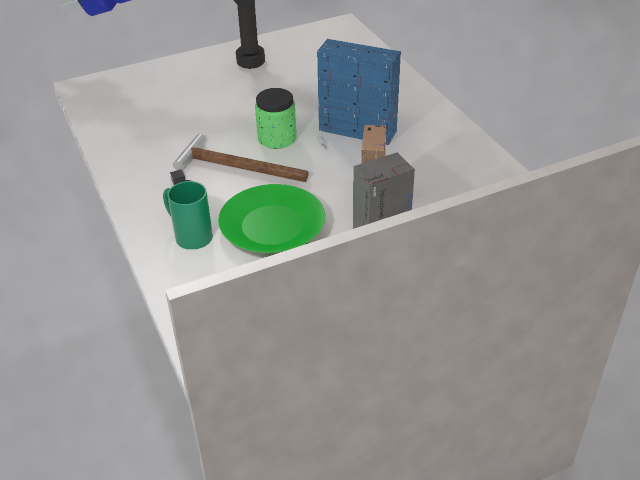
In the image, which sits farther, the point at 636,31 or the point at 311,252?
the point at 636,31

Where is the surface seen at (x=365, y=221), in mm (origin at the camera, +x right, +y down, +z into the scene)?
(84, -34, 1502)

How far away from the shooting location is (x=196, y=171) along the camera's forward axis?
1742mm

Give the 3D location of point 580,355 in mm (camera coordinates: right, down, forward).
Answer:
(522, 231, 1620)

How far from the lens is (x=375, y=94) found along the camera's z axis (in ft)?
5.676

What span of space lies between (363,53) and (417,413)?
29.49 inches

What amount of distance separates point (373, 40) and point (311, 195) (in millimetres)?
715

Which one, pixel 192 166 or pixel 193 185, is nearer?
pixel 193 185

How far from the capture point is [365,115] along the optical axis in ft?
5.821

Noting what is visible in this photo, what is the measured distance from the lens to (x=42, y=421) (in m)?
2.066

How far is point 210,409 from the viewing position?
47.79 inches

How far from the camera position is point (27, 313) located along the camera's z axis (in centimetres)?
235.3

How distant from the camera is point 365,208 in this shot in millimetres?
1482

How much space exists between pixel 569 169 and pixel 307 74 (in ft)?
3.131

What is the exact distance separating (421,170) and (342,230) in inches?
10.19

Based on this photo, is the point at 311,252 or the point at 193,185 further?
the point at 193,185

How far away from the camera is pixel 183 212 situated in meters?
1.492

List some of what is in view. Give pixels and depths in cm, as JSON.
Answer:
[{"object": "box", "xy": [357, 88], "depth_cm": 173.8}, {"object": "mug", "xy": [189, 216], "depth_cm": 149.9}]
